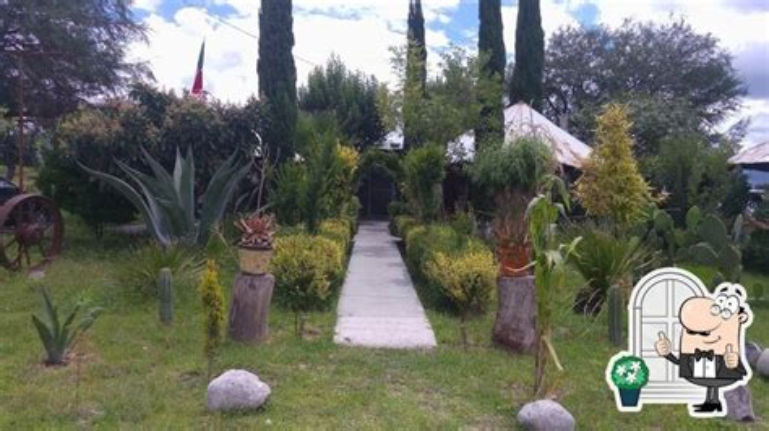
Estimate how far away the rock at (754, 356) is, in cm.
717.8
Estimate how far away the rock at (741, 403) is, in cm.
550.4
